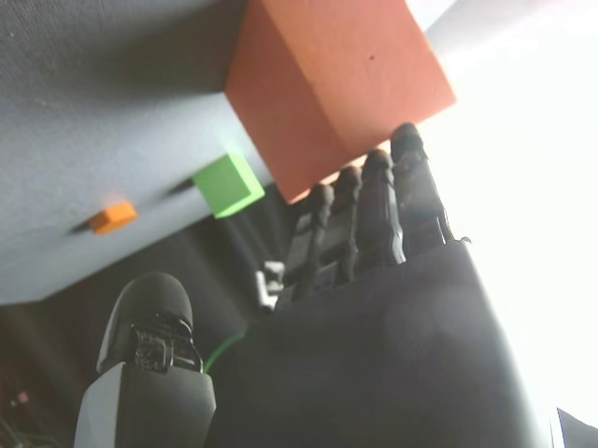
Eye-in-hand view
### distance from camera to the surface at 284,133?
(A) 15.7 in
(B) 8.1 in
(C) 4.2 in
(D) 30.6 in
(B)

### Report the point-to-point distance between the surface at 111,287 and the surface at 231,187.
(A) 9.4 in
(B) 14.0 in
(C) 31.2 in
(D) 20.9 in
(D)

### Kindly provide the distance between the surface at 115,40 and the surface at 81,49.
(A) 2.3 in
(B) 1.2 in
(C) 4.4 in
(D) 0.6 in
(D)

